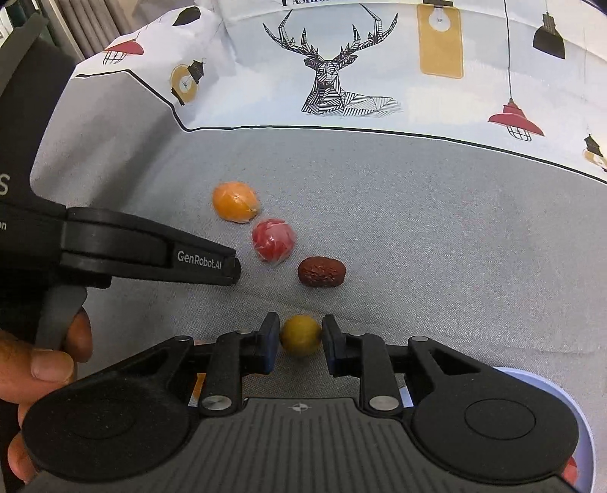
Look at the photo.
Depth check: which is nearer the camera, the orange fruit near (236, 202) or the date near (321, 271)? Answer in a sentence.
In the depth comparison of the orange fruit near (236, 202) and the date near (321, 271), the closer one is the date.
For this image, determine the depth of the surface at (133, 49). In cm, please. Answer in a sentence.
The distance from the camera to the surface at (133, 49) is 26 cm.
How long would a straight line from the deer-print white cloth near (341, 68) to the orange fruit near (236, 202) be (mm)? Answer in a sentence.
The real-world distance between the deer-print white cloth near (341, 68) and the orange fruit near (236, 202) is approximately 256 mm.
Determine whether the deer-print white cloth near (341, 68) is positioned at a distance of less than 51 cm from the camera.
Yes
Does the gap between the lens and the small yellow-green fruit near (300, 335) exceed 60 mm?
Yes
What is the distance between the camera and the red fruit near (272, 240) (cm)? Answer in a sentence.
Looking through the camera, the red fruit near (272, 240) is about 20 cm away.
